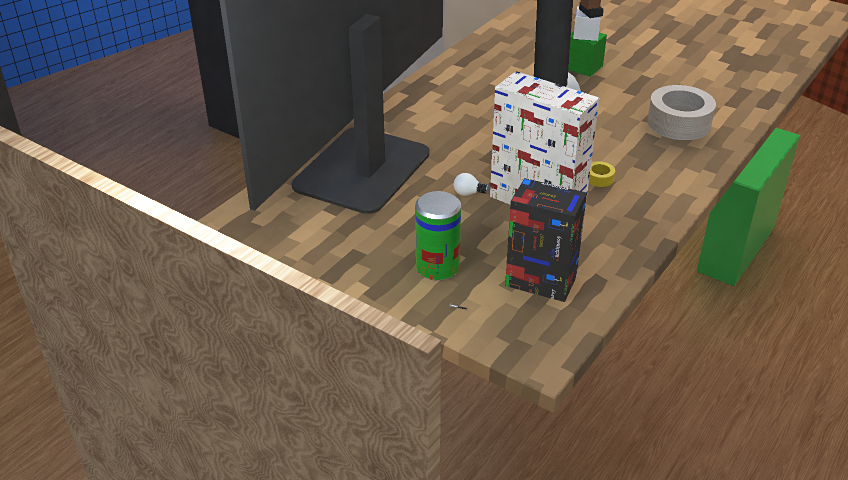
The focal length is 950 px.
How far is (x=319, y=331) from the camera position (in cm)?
91.5

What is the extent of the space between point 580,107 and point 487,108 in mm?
422

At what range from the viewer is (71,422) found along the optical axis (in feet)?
4.797

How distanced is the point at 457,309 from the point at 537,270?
0.127 meters

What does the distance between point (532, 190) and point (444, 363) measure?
1259 mm

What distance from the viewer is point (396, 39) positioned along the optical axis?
63.70 inches

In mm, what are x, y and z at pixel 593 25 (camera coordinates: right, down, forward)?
(329, -416, 1853)

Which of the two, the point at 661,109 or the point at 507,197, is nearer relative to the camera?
the point at 507,197

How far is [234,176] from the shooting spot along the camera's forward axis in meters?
3.208

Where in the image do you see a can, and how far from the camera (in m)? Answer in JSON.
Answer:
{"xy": [437, 235], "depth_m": 1.363}

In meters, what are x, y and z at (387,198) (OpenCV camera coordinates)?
(-0.060, -0.068, 1.570)

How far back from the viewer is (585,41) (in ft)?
6.137

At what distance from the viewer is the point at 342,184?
1.599m

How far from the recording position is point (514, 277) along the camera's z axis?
4.569 feet

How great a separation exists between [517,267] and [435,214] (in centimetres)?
14.5

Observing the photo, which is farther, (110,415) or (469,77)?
(469,77)

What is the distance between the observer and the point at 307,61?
4.519 feet

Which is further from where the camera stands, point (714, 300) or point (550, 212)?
point (714, 300)
